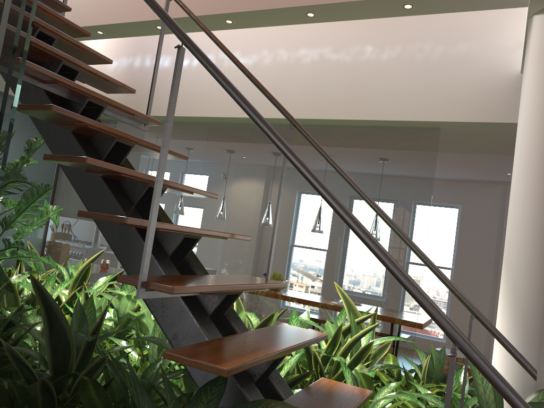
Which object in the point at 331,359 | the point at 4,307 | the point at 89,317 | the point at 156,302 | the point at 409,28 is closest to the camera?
the point at 156,302

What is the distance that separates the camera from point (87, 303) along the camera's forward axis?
222 centimetres

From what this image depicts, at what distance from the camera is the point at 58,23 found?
2.49 metres

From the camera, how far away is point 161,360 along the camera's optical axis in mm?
1949

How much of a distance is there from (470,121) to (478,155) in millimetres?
2090

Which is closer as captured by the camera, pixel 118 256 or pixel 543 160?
pixel 118 256

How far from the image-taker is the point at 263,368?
1461mm

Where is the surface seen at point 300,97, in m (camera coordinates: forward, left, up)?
(3.50, -0.21, 0.79)

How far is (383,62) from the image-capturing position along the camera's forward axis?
3259 millimetres

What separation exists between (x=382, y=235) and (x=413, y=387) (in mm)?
1012

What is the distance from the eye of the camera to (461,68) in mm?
3030

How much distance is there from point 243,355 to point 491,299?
6.69m

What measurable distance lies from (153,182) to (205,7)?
67.8 inches

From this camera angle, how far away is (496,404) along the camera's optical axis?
6.07 ft

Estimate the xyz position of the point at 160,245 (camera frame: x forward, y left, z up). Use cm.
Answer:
(169, 40, -15)

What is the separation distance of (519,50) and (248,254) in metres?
2.30

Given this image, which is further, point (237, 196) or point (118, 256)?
point (237, 196)

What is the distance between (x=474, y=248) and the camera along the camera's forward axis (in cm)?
721

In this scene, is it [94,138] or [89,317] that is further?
[89,317]

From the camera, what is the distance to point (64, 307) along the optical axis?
318 centimetres

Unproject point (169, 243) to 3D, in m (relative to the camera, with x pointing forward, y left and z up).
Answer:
(1.68, 0.37, -0.14)

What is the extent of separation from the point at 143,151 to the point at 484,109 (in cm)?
210

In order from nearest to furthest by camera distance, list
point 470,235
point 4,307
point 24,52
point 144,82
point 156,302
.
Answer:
point 24,52 → point 156,302 → point 4,307 → point 144,82 → point 470,235
